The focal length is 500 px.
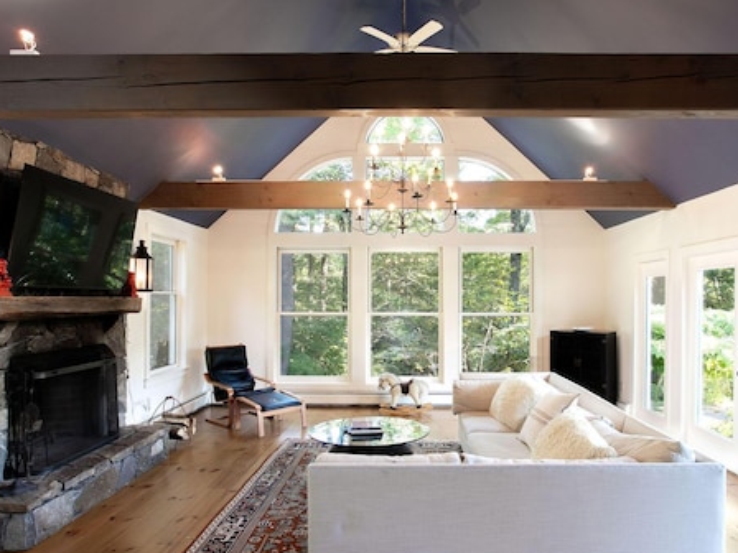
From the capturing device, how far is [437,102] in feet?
7.68

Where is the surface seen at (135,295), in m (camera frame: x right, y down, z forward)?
(-2.07, 0.18, 4.65)

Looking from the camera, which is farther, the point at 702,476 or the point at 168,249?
the point at 168,249

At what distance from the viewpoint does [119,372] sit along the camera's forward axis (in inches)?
181

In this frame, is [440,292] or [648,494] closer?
[648,494]

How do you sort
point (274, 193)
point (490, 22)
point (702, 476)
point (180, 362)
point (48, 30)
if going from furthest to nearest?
point (180, 362) > point (274, 193) > point (490, 22) > point (48, 30) > point (702, 476)

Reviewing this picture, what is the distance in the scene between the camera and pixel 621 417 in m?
2.96

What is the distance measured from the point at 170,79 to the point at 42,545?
8.82 feet

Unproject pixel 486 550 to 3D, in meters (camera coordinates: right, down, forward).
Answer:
(0.51, 1.17, 2.06)

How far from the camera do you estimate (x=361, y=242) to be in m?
6.70

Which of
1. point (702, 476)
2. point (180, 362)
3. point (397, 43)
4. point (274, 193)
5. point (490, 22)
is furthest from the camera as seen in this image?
point (180, 362)

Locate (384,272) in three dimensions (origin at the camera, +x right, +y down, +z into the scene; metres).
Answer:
(0.23, -0.05, 6.74)

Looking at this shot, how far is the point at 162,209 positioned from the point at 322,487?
4346 millimetres

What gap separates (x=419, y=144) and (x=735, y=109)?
15.2 ft

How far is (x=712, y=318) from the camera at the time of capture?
14.1 ft

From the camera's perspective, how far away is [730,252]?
3999mm

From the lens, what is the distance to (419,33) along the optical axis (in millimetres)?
3337

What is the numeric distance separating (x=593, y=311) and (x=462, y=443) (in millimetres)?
3292

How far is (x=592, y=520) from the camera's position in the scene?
2029 mm

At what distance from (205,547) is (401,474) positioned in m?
1.49

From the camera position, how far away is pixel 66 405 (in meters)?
3.75

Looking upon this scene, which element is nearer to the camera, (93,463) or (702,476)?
(702,476)

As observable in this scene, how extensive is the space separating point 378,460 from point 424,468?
8.4 inches
